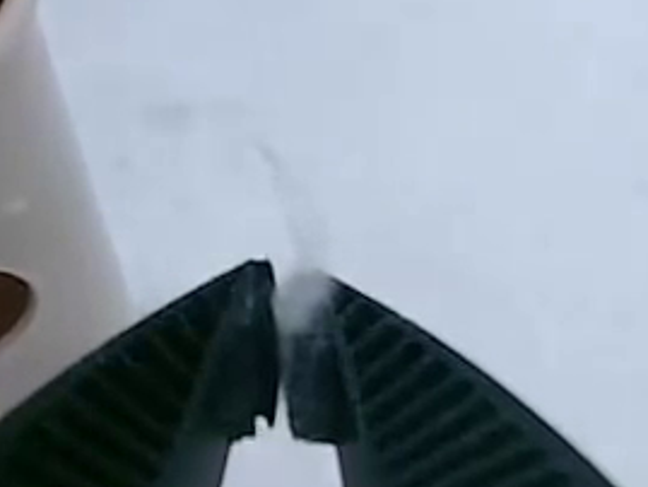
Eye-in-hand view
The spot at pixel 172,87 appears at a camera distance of 0.308 m.
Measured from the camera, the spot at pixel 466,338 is 0.263 m away.
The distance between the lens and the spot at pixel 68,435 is 0.103 m.
